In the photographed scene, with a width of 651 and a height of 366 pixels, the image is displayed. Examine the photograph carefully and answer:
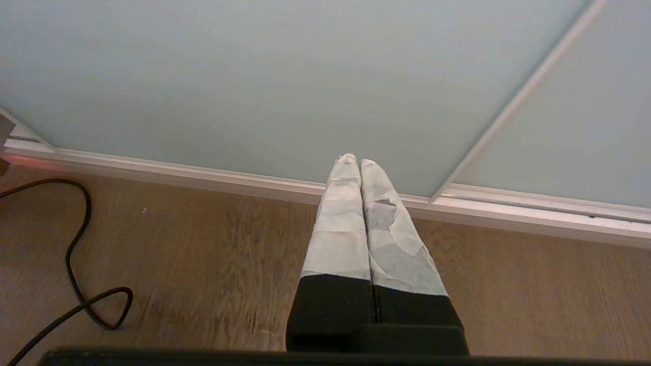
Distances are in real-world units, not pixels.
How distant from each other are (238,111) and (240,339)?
43.3cm

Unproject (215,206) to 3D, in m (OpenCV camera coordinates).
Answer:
(-0.254, 0.051, 0.743)

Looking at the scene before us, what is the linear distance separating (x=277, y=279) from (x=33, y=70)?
1.779ft

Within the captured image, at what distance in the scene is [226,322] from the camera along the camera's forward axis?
25.37 inches

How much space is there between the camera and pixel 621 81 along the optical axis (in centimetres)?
40.2

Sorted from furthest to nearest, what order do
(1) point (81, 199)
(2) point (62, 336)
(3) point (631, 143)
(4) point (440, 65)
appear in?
(1) point (81, 199)
(2) point (62, 336)
(3) point (631, 143)
(4) point (440, 65)

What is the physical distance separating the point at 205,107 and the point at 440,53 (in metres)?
0.367

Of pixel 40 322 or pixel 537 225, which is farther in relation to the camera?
pixel 537 225

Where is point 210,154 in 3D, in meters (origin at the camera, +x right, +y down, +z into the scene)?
(-0.245, -0.063, 0.687)

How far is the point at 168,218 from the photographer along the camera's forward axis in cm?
72.6

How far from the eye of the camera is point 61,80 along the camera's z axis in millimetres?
513

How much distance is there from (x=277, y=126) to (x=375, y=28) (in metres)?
0.254

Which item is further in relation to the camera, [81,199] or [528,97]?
[81,199]

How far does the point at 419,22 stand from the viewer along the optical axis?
35.1 centimetres

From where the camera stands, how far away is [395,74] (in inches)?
16.60

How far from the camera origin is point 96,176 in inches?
30.01

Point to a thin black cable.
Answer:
[69,264]

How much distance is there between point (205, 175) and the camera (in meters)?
0.737
